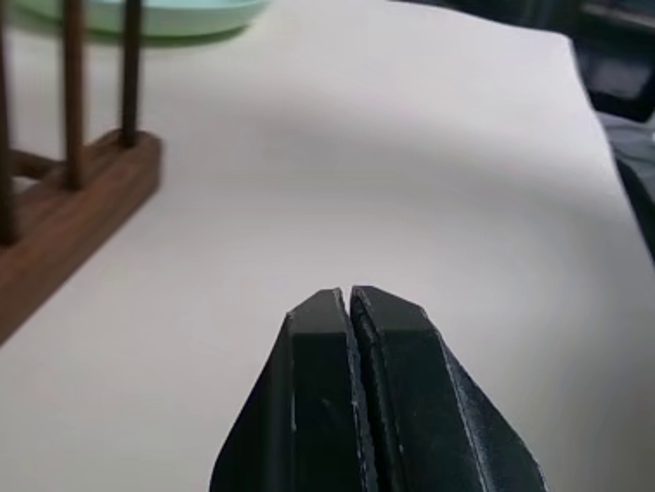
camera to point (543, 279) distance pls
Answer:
0.270 m.
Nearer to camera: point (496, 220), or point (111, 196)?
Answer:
Point (111, 196).
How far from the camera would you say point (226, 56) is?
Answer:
0.407 m.
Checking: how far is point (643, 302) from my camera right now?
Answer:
0.272 m.
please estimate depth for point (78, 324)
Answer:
0.192 m.
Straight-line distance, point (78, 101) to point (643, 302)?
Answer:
0.219 m.
